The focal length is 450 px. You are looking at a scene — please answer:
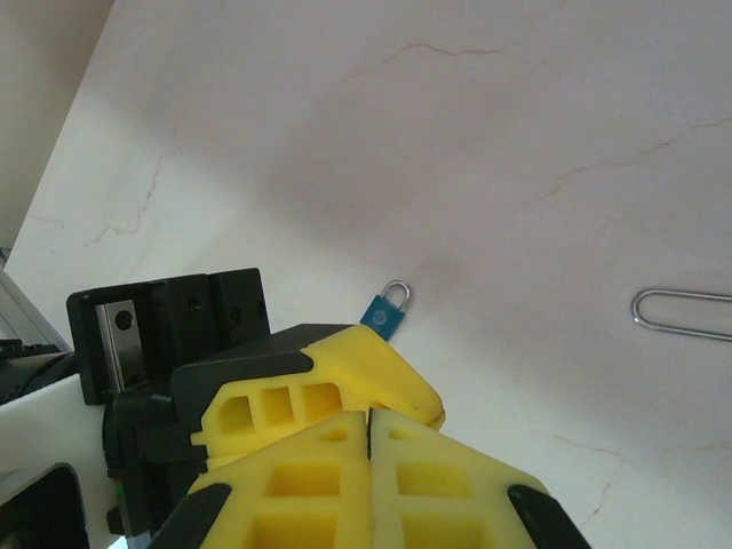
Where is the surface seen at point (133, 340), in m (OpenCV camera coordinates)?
(-0.073, 0.021, 0.141)

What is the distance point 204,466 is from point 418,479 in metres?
0.077

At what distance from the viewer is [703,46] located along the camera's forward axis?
0.832ft

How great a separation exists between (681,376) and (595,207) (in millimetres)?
105

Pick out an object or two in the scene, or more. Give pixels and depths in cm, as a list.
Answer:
- paper clip (681, 312): 24.4 cm

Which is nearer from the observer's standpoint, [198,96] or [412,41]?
[412,41]

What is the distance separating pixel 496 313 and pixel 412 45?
21.1 centimetres

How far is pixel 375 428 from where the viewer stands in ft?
0.266

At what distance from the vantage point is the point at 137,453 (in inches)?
5.10

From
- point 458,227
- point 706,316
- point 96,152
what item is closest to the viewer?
point 706,316

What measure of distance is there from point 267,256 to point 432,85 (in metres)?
0.187

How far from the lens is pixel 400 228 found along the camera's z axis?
1.069 feet

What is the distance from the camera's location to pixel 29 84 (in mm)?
533

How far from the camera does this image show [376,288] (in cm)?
32.9

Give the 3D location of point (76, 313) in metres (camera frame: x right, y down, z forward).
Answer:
(-0.085, 0.012, 0.132)

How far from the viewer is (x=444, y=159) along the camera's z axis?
0.317m

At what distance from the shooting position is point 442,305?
30.5 centimetres

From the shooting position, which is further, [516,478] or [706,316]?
[706,316]
